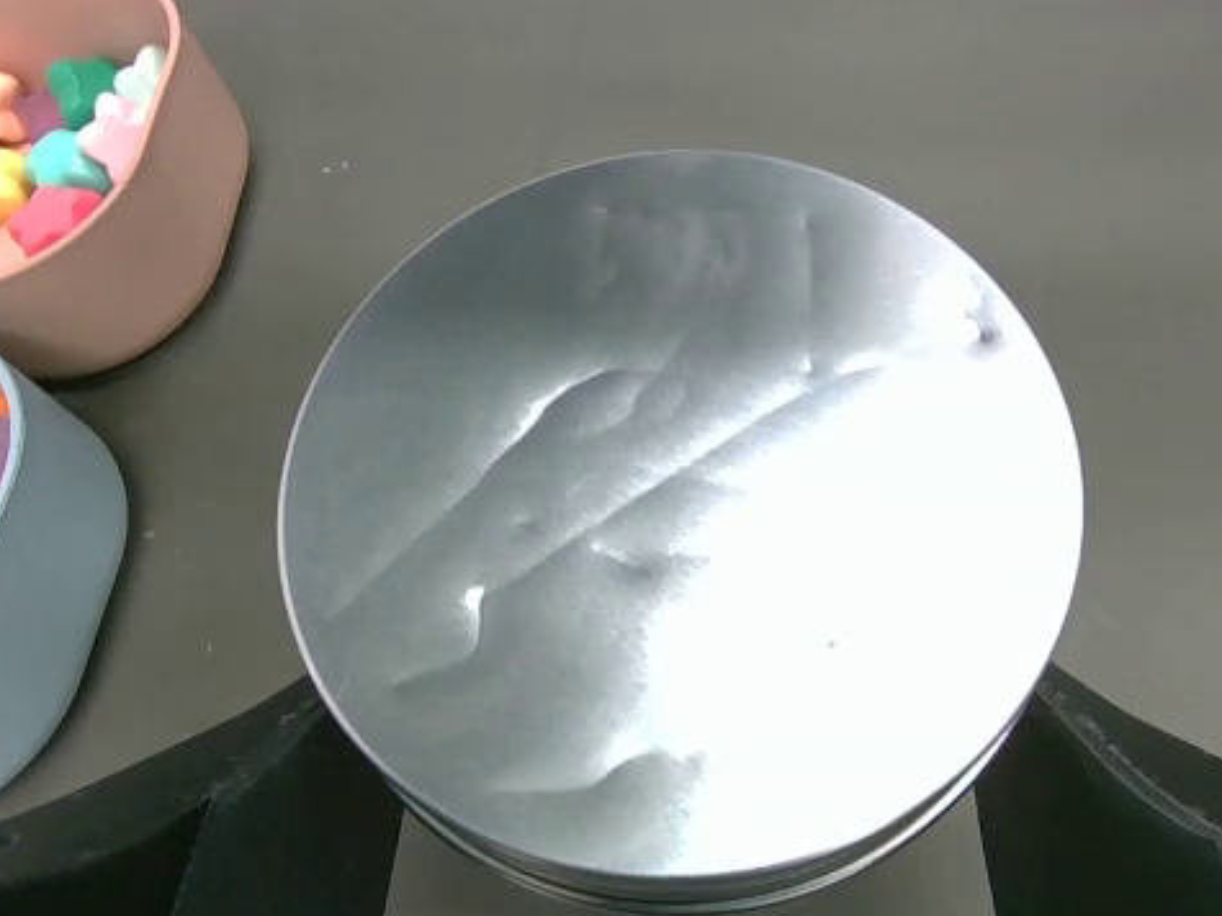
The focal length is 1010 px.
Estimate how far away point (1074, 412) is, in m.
0.214
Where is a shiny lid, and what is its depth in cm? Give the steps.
Pixel: (683, 487)
Edges: (326, 701), (1038, 346)
Apparent size = sqrt((1038 - 326)^2 + (701 - 346)^2) = 796 px
Physical size: about 8.1 cm
Depth = focal length * physical size / apparent size = 1010 * 8.1 / 796 = 10.3 cm
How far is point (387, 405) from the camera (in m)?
0.108
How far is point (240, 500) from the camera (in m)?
0.233
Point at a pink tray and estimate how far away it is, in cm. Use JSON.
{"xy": [70, 310], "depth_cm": 22.7}
